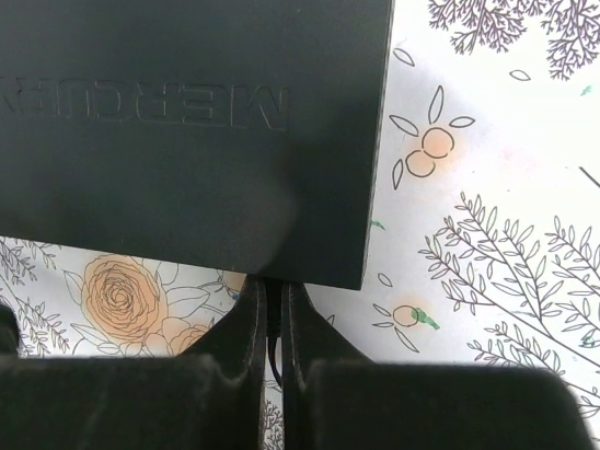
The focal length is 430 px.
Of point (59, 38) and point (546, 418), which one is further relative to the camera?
point (59, 38)

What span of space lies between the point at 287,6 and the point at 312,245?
0.207 feet

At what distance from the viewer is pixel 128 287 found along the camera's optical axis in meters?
0.171

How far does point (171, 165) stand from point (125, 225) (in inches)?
1.04

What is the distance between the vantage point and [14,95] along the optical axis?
5.18 inches

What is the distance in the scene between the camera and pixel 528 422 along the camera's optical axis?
31mm

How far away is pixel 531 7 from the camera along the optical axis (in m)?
0.120

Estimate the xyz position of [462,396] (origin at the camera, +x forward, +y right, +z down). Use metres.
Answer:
(0.033, 0.012, 0.013)

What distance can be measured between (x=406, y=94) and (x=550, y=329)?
8.7cm

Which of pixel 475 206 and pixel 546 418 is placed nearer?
pixel 546 418

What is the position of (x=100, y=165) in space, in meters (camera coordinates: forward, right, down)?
(0.131, -0.062, -0.018)

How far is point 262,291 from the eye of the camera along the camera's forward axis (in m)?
0.124

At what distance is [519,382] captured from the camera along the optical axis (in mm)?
33

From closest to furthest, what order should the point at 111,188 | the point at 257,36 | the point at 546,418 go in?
the point at 546,418 → the point at 257,36 → the point at 111,188

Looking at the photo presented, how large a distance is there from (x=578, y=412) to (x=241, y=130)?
0.333ft

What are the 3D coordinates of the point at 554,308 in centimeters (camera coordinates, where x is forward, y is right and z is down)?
(13.7, 8.0, 2.6)

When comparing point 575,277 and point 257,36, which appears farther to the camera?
point 575,277

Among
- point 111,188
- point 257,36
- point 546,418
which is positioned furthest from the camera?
point 111,188

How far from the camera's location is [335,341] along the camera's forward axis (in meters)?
0.089

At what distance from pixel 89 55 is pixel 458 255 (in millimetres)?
128

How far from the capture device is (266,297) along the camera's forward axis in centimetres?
12.1

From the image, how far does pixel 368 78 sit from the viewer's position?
109 mm

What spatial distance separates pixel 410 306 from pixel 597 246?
2.27 inches
